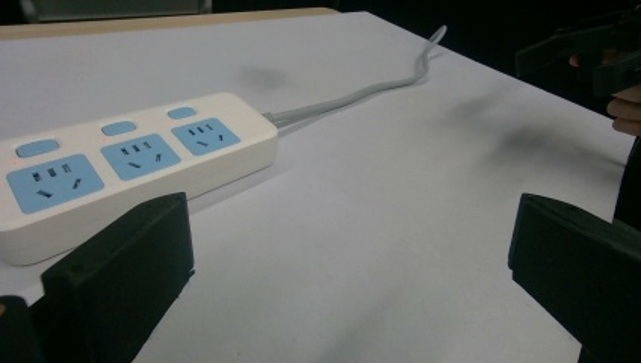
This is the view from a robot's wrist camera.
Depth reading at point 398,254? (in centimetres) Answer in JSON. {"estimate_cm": 21.3}
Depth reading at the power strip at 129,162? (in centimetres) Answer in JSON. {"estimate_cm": 18.7}
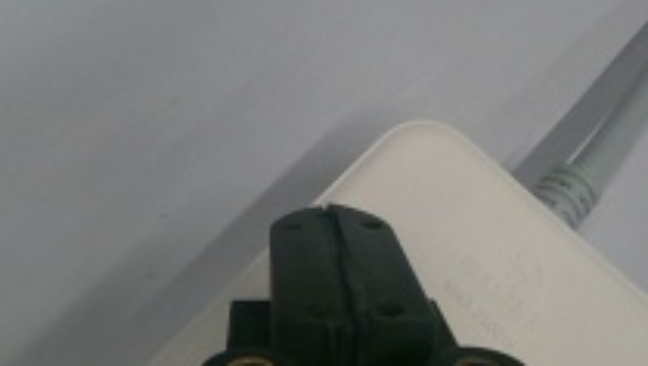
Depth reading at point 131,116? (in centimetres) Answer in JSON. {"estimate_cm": 15.5}
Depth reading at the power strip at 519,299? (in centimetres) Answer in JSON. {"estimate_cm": 12.4}
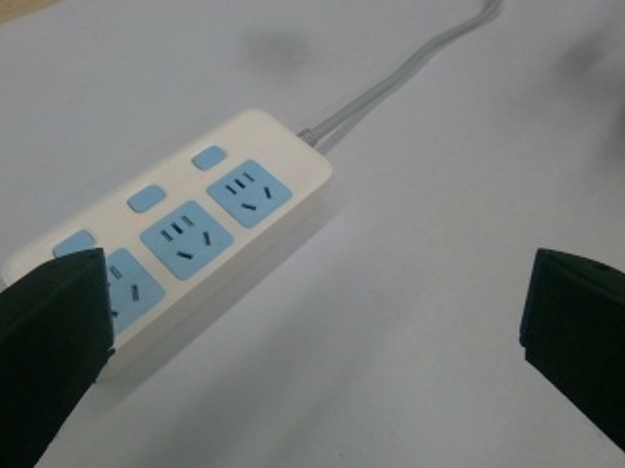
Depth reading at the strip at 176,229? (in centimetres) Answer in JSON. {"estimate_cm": 20.7}
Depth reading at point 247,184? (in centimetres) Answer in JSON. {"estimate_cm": 22.7}
